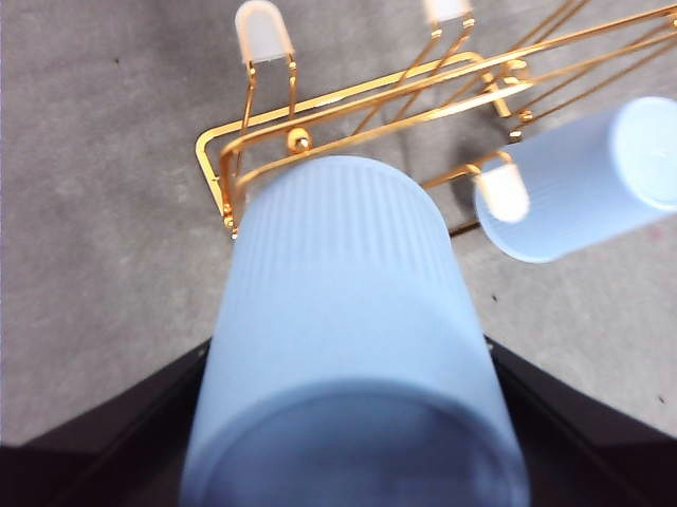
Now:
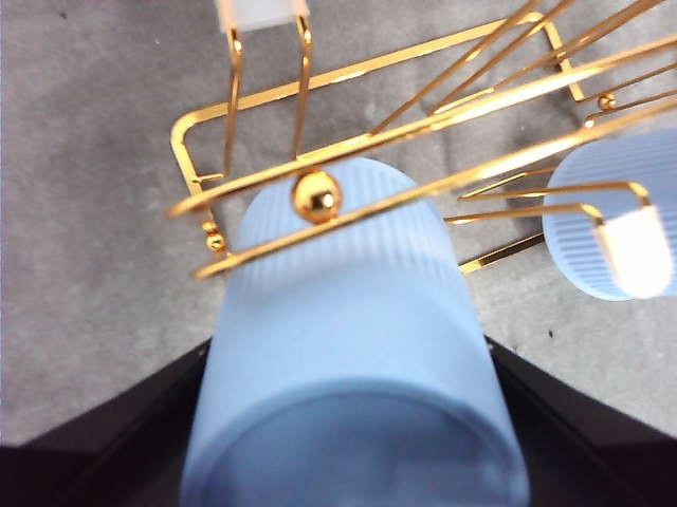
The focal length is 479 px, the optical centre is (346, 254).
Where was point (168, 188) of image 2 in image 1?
[194, 185]
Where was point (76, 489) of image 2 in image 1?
on the gripper
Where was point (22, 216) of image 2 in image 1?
[85, 205]
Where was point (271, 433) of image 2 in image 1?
moved
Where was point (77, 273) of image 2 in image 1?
[125, 247]
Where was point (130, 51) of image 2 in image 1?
[165, 86]
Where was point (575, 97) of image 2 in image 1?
[502, 114]
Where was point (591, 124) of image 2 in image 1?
[516, 134]
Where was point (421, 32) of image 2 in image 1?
[381, 69]
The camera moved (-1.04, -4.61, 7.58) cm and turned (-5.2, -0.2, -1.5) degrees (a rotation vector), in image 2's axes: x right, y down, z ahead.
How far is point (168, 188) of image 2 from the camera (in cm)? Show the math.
Same point in image 1: (194, 185)
Lens distortion: small
With the camera's turn undone = (194, 185) rotated by (5.2, 0.2, 1.5) degrees = (196, 136)
Shift in y = 136 - 188 = -52 px
Pixels from centre = 136 - 254 = -118 px
Depth = (focal length * move down - pixels from centre * move ahead) / shift = (479 * (-4.61) - (-118) * 7.58) / (-52) = (-2208.19 - (-894.44)) / (-52) = -1313.75 / (-52) = 25.3 cm
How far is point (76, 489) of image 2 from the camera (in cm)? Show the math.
Same point in image 1: it moves with the camera, so can't triangulate
Estimated depth ~ 7.0 cm
